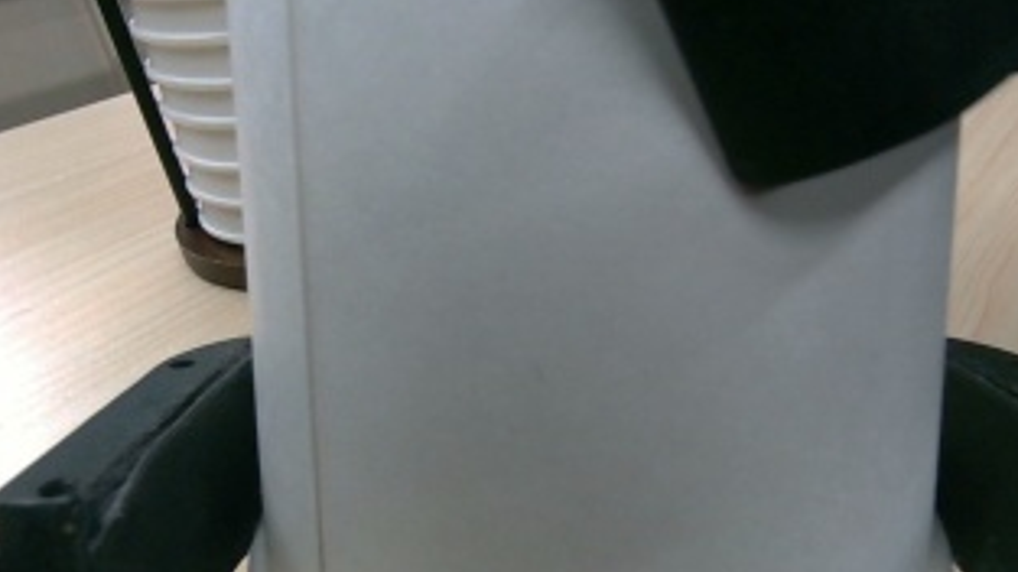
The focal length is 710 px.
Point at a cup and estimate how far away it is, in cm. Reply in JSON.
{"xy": [570, 326], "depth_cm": 5.5}
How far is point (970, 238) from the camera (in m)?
0.267
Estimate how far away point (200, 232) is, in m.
0.282
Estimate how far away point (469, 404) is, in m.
0.057
